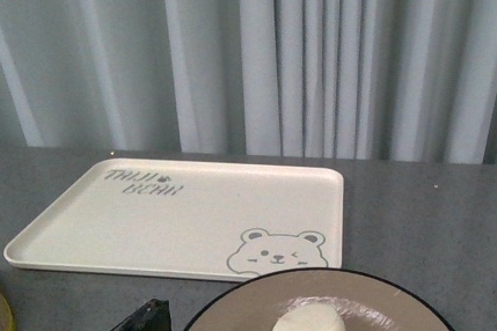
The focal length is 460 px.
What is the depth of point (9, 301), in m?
0.449
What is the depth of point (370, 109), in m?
0.709
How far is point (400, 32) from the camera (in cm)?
67.0
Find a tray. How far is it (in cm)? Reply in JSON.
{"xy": [197, 220], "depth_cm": 58.4}
